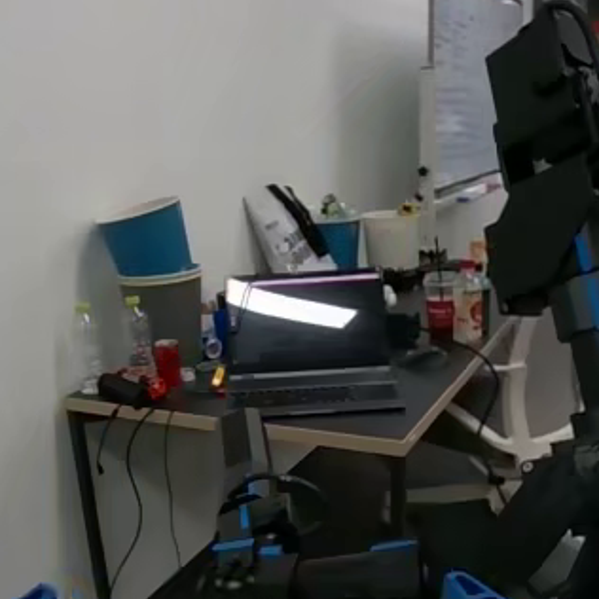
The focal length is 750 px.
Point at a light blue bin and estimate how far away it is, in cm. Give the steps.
Position in the image: (158, 235)
Edge pixels: (108, 248), (184, 232)
Apparent span = √((184 − 108)² + (248 − 232)²) = 78 px
Real span ≈ 17.7 cm
Distance from the camera = focal length × real span / apparent span = 750 × 17.7 / 78 = 170.2 cm
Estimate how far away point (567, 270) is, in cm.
36.4
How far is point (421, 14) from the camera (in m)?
3.506
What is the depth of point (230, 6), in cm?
211.5
